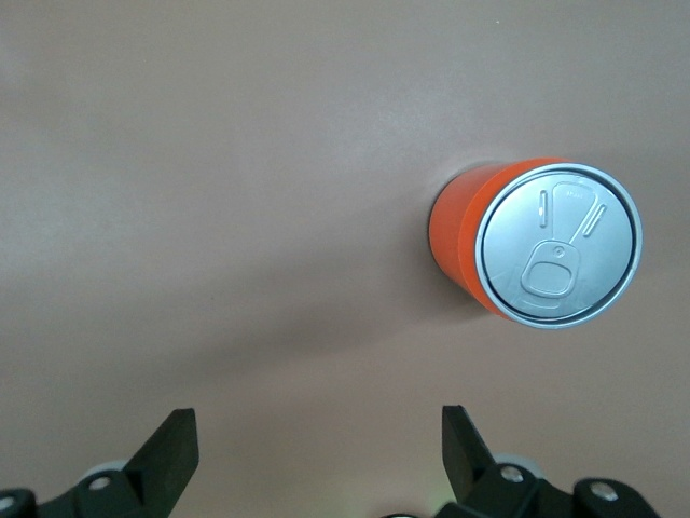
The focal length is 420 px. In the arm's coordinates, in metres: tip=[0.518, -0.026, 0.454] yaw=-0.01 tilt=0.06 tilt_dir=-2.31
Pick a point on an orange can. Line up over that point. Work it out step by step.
Orange can: pixel (536, 243)
Spot straight below the gripper: (349, 251)
Gap right in the image ~ 0.190 m
Gap up in the image ~ 0.034 m
Image right, in the arm's axes = (cos(yaw), sin(yaw)) = (cos(-0.01), sin(-0.01)) = (1.000, -0.010)
Image up, in the arm's axes = (-sin(yaw), cos(yaw)) = (0.010, 1.000)
Move = gap right * image right + gap up * image up = 0.190 * (1.000, -0.010) + 0.034 * (0.010, 1.000) = (0.190, 0.032) m
New position = tip + move = (0.518, -0.026) + (0.190, 0.032) = (0.708, 0.006) m
Distance to move = sqrt(0.190**2 + 0.032**2) = 0.193 m
Already lined up (within 0.02 m)? 0.193 >= 0.02, so no
